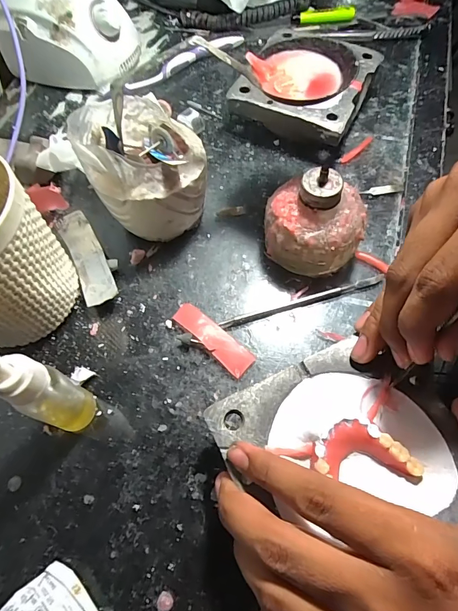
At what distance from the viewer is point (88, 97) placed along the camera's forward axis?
1.358ft

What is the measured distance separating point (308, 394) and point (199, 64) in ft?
1.339

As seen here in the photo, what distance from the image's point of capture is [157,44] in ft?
1.480

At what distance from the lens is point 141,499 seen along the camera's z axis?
9.28 inches

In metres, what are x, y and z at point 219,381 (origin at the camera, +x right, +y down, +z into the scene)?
(-0.007, 0.054, 0.266)

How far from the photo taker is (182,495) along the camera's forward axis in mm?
236

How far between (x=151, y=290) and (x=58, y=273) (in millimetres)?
71

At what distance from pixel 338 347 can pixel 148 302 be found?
0.492 feet

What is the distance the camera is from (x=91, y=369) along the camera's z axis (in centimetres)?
27.2

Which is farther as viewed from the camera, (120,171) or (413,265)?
(120,171)

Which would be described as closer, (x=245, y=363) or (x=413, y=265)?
(x=413, y=265)

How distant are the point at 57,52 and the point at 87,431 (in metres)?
0.386

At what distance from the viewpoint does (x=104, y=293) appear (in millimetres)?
286

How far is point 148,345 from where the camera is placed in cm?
28.0

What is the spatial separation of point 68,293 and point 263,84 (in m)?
0.205

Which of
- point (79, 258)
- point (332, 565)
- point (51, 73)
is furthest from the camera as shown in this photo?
point (51, 73)

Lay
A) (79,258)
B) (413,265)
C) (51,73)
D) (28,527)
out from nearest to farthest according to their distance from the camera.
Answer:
(413,265) < (28,527) < (79,258) < (51,73)

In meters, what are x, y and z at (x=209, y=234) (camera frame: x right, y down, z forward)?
(-0.017, -0.062, 0.322)

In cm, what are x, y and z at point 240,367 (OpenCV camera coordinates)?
(0.8, 4.5, 26.9)

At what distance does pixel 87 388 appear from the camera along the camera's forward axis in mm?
265

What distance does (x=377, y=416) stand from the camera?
218 mm

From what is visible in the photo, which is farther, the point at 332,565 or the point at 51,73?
the point at 51,73

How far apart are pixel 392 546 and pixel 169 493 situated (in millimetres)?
136
